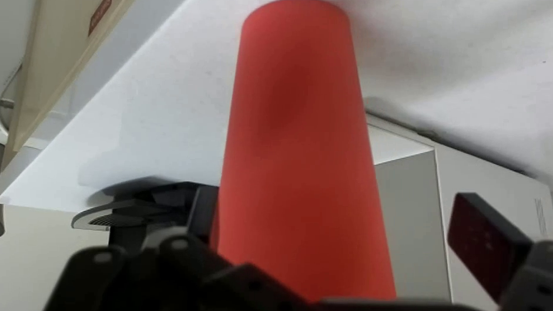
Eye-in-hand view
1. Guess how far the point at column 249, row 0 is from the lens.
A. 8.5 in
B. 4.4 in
A
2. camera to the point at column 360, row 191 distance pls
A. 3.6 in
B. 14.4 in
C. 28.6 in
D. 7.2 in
D
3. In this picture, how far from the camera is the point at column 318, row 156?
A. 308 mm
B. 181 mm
B
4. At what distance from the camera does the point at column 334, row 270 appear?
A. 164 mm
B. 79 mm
A
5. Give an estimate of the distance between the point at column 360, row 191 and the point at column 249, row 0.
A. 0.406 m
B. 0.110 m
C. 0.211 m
B
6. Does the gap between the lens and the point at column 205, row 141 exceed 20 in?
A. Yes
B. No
B
